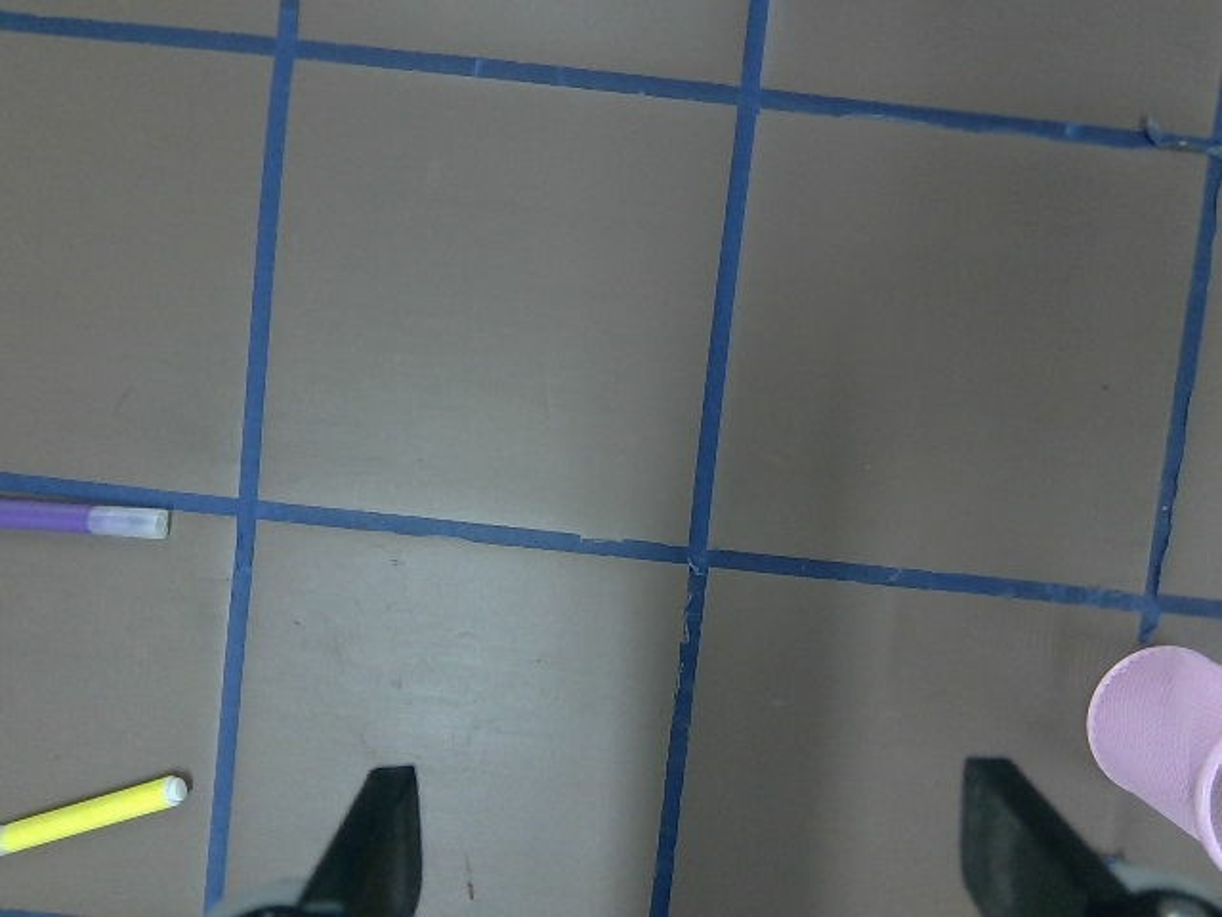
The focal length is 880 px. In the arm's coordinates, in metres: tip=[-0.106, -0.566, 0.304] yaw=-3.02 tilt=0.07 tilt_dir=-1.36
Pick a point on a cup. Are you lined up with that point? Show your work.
Cup: at (1161, 747)
Going straight down, the gripper lands at: (643, 546)
Offset right in the image ≈ 0.251 m
Offset up in the image ≈ -0.095 m
Image right, in the arm's axes = (cos(yaw), sin(yaw)) = (cos(-3.02), sin(-3.02)) = (-0.993, -0.121)
Image up, in the arm's axes = (-sin(yaw), cos(yaw)) = (0.121, -0.993)
Move = offset right × image right + offset up × image up = 0.251 × (-0.993, -0.121) + (-0.095) × (0.121, -0.993) = (-0.261, 0.064) m
New position = tip + move = (-0.106, -0.566) + (-0.261, 0.064) = (-0.367, -0.502) m
Distance to move = √((-0.261)² + 0.064²) = 0.269 m
Lined up (within 0.02 m)? 0.269 ≥ 0.02, so no
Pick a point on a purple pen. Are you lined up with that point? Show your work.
Purple pen: at (75, 518)
Going straight down, the gripper lands at: (643, 546)
Offset right in the image ≈ -0.300 m
Offset up in the image ≈ 0.019 m
Image right, in the arm's axes = (cos(yaw), sin(yaw)) = (cos(-3.02), sin(-3.02)) = (-0.993, -0.121)
Image up, in the arm's axes = (-sin(yaw), cos(yaw)) = (0.121, -0.993)
Move = offset right × image right + offset up × image up = -0.300 × (-0.993, -0.121) + 0.019 × (0.121, -0.993) = (0.300, 0.017) m
New position = tip + move = (-0.106, -0.566) + (0.300, 0.017) = (0.194, -0.549) m
Distance to move = √(0.300² + 0.017²) = 0.300 m
Lined up (within 0.02 m)? 0.300 ≥ 0.02, so no
